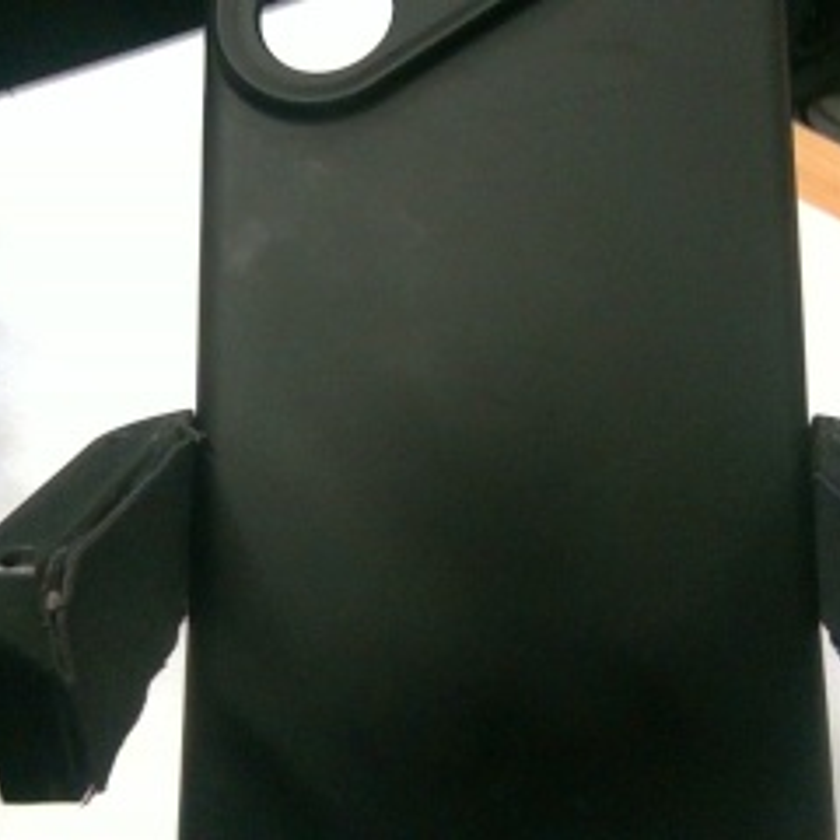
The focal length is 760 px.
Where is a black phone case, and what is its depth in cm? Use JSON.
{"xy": [505, 656], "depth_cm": 8.9}
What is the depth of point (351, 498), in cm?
9.3
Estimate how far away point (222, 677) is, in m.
0.093
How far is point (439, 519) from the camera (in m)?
0.091
